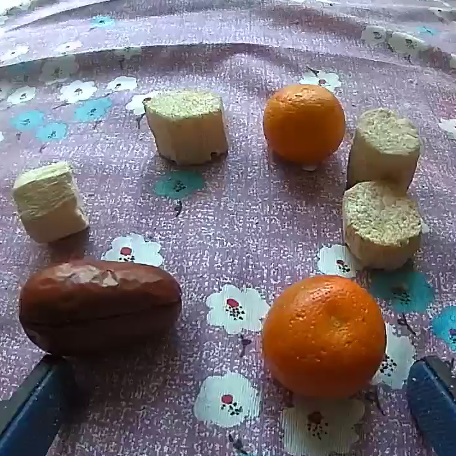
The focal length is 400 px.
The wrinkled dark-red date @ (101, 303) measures 2.7cm across.
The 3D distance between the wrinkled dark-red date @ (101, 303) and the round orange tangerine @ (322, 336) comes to 5.9cm.
